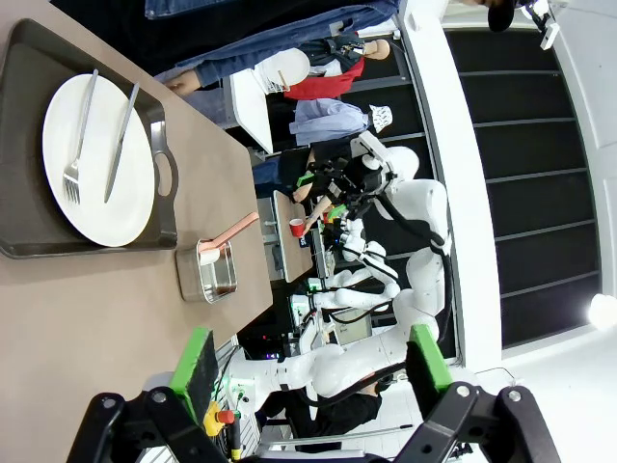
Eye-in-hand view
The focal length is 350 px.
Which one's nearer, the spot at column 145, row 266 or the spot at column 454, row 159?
spot at column 145, row 266
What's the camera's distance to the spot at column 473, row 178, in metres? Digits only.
4.37
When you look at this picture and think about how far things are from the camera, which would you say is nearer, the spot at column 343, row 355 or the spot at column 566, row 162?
spot at column 343, row 355
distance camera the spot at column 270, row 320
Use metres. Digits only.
2.07
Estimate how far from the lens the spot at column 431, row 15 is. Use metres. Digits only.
4.50
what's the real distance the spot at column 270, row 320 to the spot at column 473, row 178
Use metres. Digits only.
3.62
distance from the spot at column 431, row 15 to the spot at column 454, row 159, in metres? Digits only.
2.41
